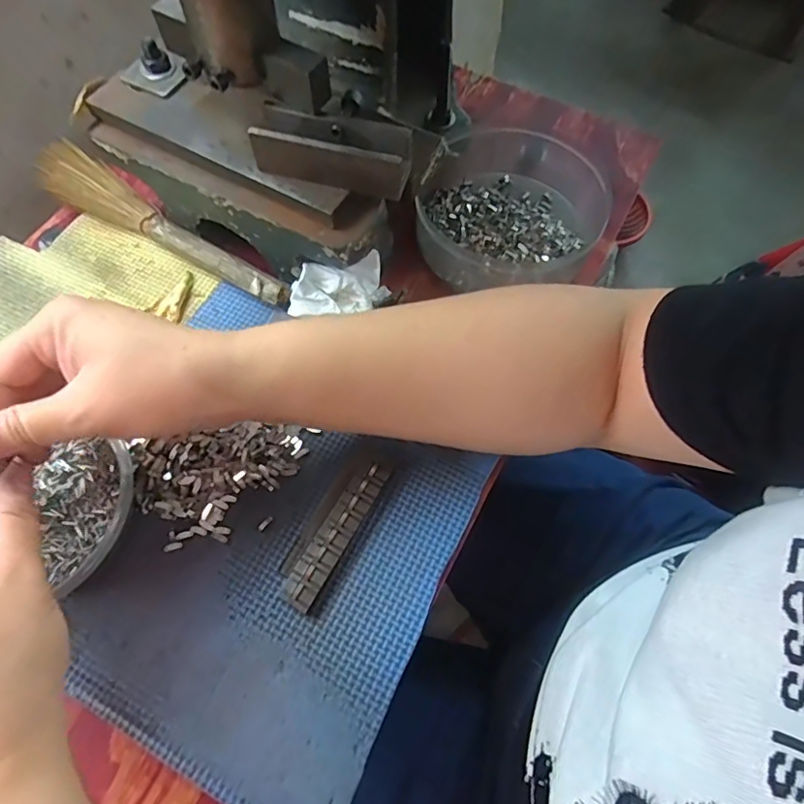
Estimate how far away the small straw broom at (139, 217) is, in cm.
39.9
